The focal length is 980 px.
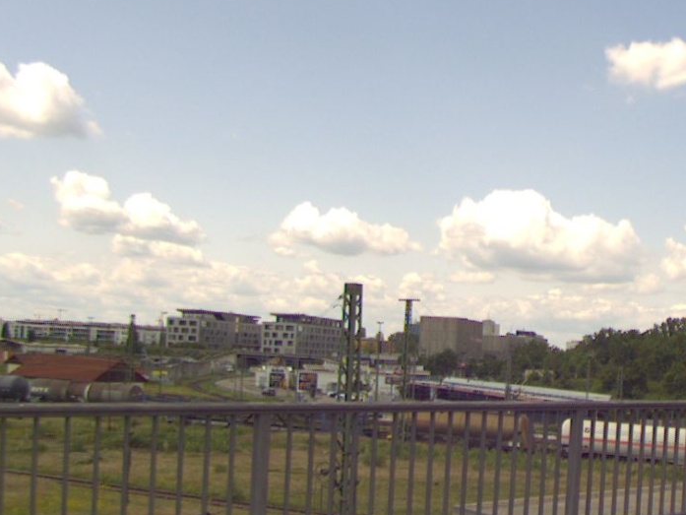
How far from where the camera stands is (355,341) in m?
26.5

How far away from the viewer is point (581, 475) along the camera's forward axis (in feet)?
20.8

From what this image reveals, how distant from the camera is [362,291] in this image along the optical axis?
26722 millimetres

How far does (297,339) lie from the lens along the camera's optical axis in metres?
24.4

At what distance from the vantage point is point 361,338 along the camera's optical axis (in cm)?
2664

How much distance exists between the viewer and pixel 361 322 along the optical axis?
2668 centimetres

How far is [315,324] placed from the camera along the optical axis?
990 inches

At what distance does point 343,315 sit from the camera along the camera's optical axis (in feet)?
87.0

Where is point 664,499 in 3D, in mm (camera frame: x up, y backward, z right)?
(-2116, -8466, 2939)

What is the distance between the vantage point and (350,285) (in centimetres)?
2659
